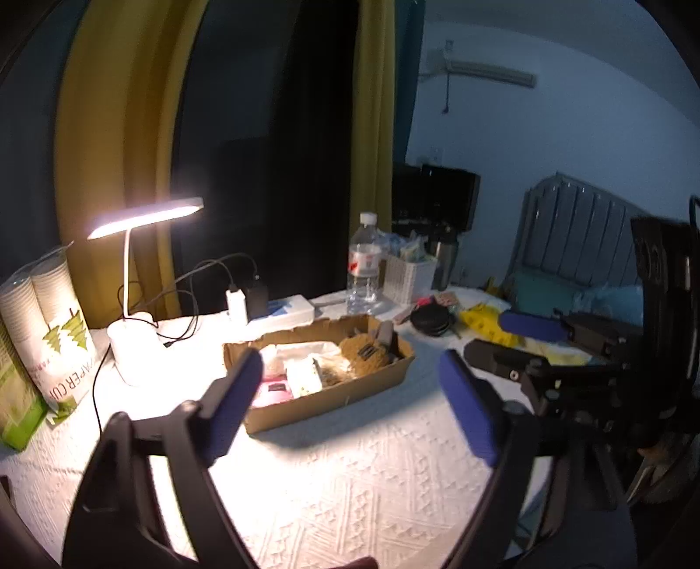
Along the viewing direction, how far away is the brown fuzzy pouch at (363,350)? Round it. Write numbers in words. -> fifteen inches
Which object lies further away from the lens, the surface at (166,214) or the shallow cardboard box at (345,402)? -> the shallow cardboard box at (345,402)
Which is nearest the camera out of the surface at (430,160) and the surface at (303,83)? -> the surface at (303,83)
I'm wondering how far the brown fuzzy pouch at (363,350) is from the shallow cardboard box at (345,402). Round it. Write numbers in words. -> three inches
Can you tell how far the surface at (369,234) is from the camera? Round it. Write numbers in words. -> twenty inches
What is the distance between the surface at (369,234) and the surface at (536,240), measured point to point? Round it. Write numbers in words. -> seventy-eight inches
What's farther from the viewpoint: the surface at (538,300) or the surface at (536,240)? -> the surface at (536,240)
